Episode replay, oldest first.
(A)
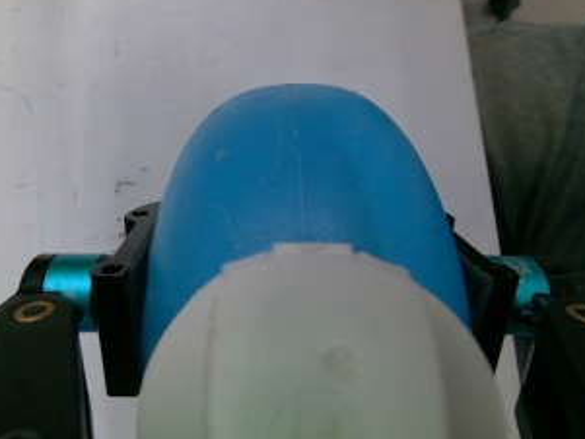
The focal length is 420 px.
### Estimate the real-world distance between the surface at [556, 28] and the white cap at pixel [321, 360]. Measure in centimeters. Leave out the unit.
43.4

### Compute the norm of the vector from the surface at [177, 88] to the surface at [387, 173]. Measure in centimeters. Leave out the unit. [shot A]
23.0

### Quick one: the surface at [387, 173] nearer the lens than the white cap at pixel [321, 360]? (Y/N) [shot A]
N

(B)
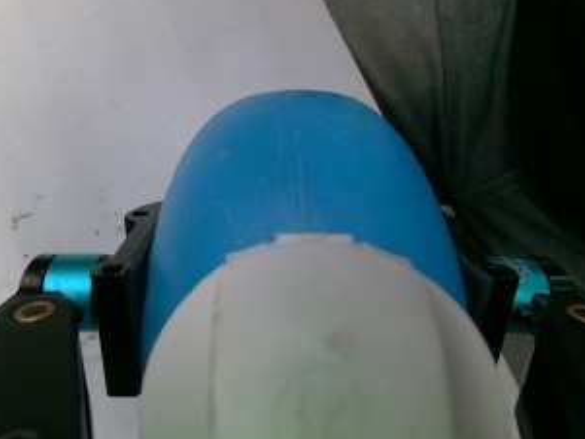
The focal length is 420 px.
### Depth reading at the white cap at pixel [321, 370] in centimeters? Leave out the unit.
5.9

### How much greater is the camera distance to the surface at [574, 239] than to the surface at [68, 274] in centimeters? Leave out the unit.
27.2

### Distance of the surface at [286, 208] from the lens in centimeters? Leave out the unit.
8.1

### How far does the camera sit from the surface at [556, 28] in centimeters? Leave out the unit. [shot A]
38.6

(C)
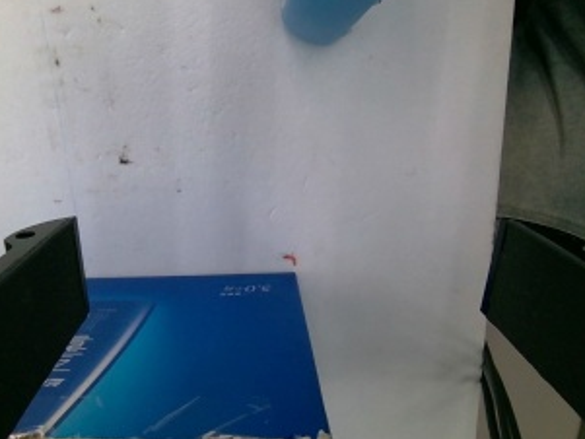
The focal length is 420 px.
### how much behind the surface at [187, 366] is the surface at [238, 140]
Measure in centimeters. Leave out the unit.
9.2

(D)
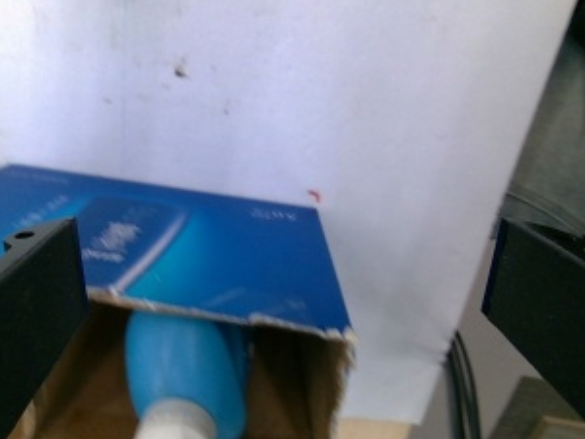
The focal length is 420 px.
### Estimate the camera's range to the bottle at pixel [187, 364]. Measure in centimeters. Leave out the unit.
18.1

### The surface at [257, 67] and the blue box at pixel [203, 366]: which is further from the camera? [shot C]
surface at [257, 67]

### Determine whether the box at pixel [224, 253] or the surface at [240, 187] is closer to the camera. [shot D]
box at pixel [224, 253]

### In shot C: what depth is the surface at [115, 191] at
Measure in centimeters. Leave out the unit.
28.5

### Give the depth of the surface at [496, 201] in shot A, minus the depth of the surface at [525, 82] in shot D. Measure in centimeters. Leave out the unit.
10.0

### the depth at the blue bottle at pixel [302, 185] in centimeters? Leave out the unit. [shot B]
8.5

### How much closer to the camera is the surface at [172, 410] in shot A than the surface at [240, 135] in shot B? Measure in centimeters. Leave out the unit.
3.9

